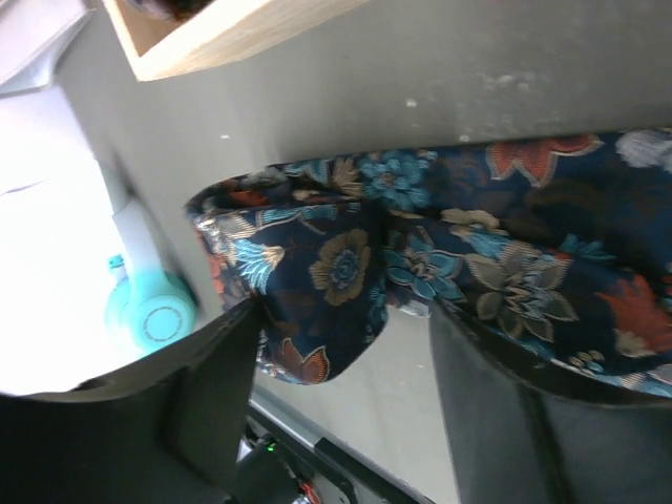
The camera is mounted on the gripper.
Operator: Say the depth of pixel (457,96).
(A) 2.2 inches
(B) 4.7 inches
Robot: B
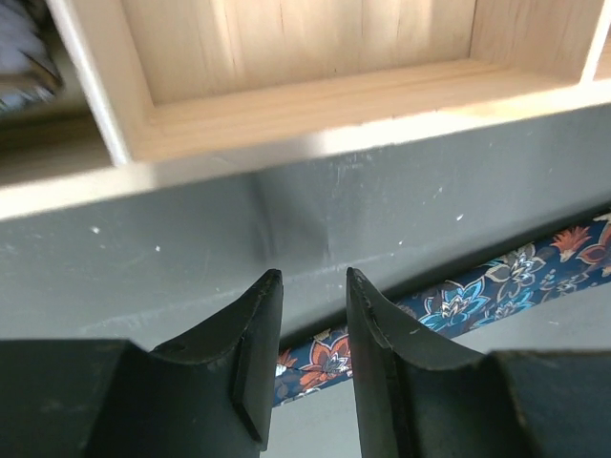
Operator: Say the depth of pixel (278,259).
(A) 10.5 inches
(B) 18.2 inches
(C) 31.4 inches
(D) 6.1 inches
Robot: D
